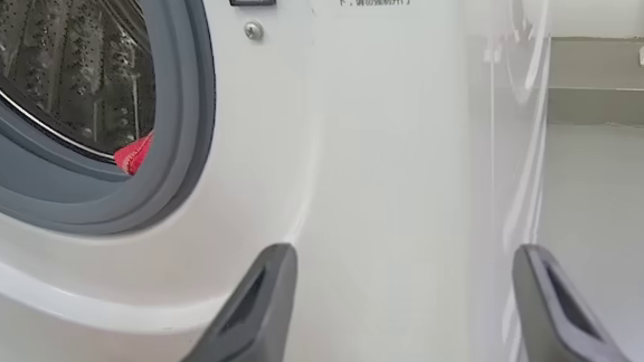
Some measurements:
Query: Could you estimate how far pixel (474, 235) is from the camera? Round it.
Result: Roughly 26 cm from the viewpoint.
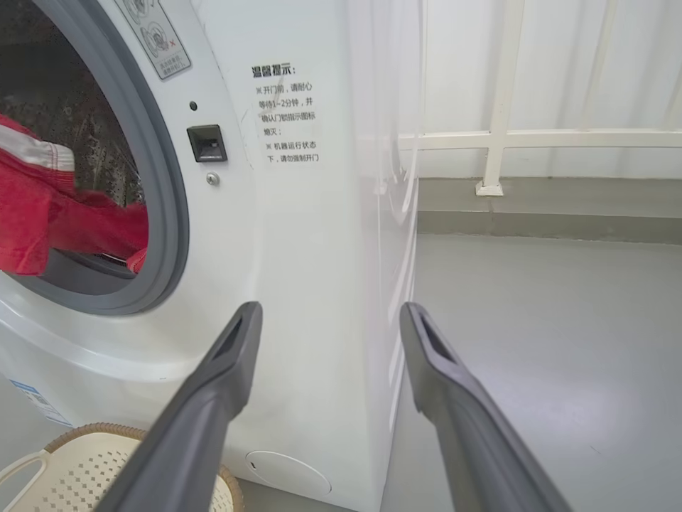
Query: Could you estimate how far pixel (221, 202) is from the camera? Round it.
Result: Roughly 23 cm from the viewpoint.
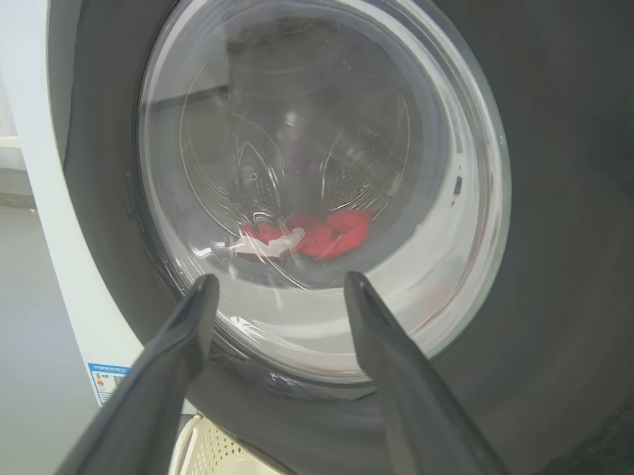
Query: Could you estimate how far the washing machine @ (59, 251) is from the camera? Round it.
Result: Roughly 37 cm from the viewpoint.
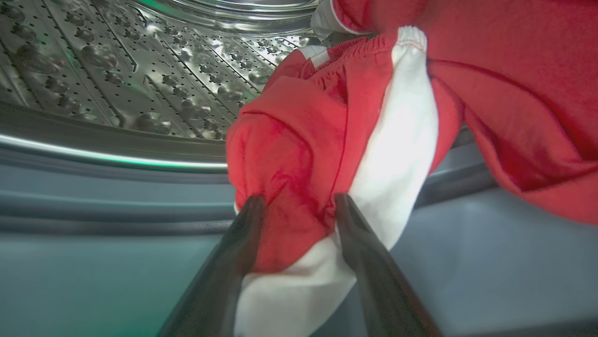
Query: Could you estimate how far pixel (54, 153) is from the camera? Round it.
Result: Roughly 11 cm from the viewpoint.
